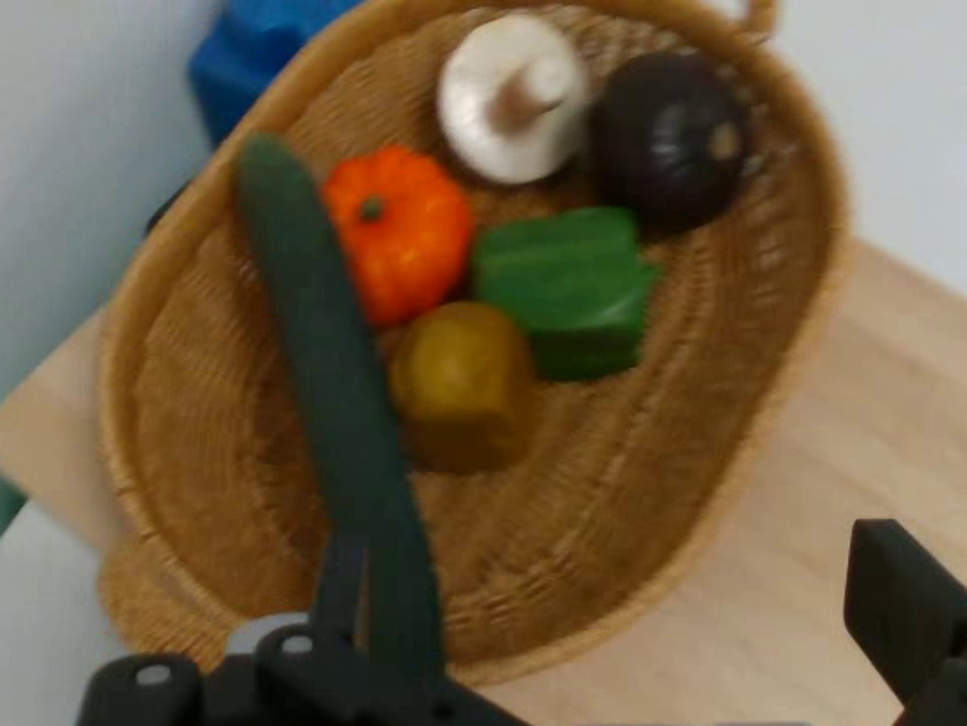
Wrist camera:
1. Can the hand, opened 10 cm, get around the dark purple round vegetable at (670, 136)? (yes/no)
Yes
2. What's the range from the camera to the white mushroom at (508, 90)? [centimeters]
Close to 50.8 cm.
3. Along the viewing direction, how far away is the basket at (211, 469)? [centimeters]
It's about 49.3 cm away.
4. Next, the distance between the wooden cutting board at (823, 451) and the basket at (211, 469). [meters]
I'd say 0.279 m.
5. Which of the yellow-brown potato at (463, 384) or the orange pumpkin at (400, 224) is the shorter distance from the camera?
The yellow-brown potato is closest.
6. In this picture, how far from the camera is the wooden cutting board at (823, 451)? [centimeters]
50.0 cm, roughly.
